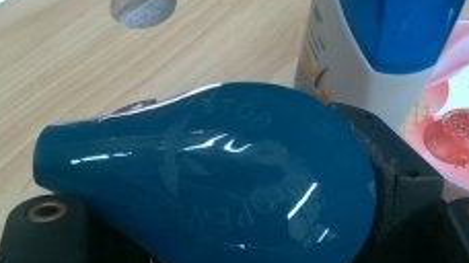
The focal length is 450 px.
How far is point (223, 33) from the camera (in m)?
0.313
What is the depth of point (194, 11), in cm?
32.6
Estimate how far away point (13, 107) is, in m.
0.293
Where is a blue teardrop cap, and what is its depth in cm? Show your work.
Location: (225, 171)
Edge pixels: (151, 256), (283, 88)
Size in the image = sqrt((283 - 151)^2 + (256 - 88)^2) = 214 px
True size: about 3.8 cm
Distance from the camera = focal length * true size / size in the image = 450 * 3.8 / 214 = 8.0 cm
